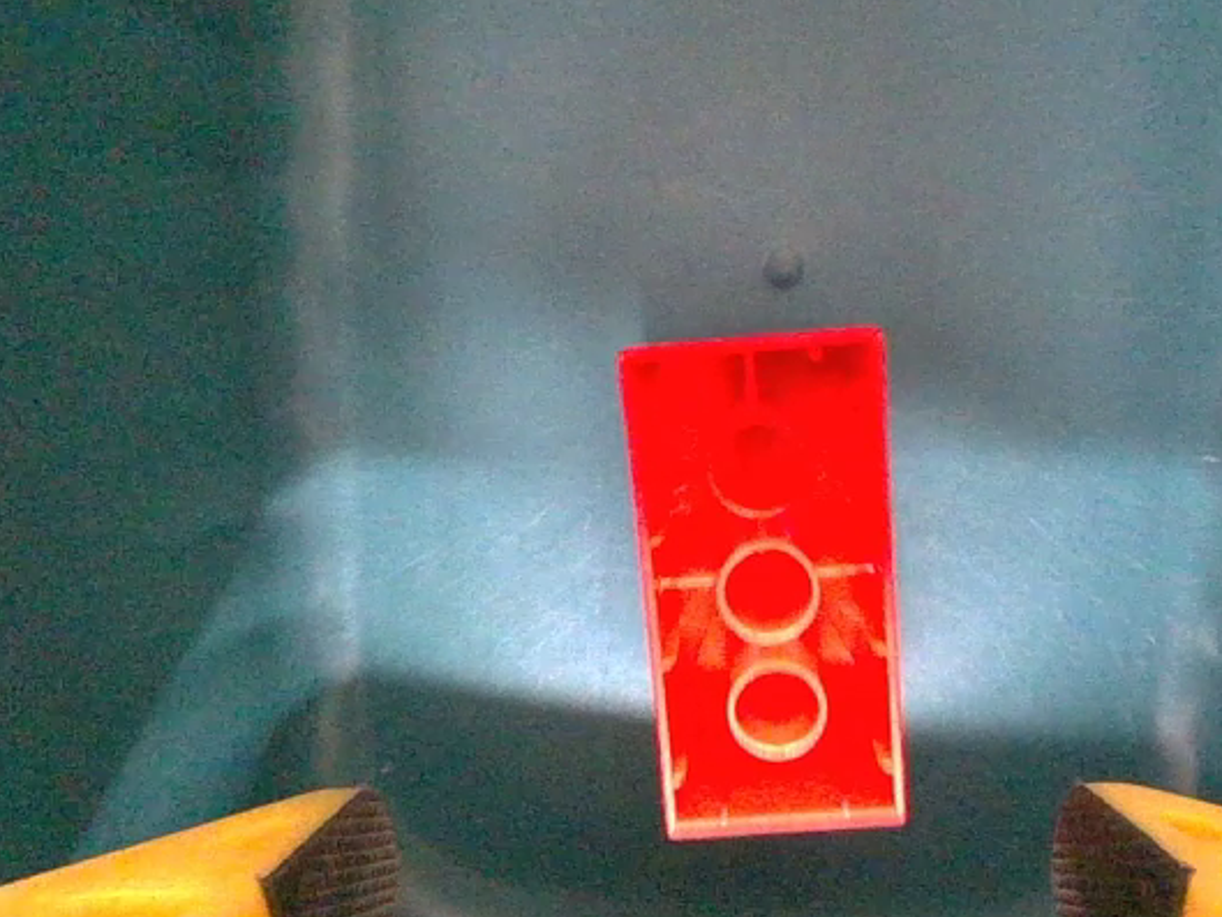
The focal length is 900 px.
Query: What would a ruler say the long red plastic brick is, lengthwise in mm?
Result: 64 millimeters
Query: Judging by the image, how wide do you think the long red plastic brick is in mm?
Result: 31 millimeters
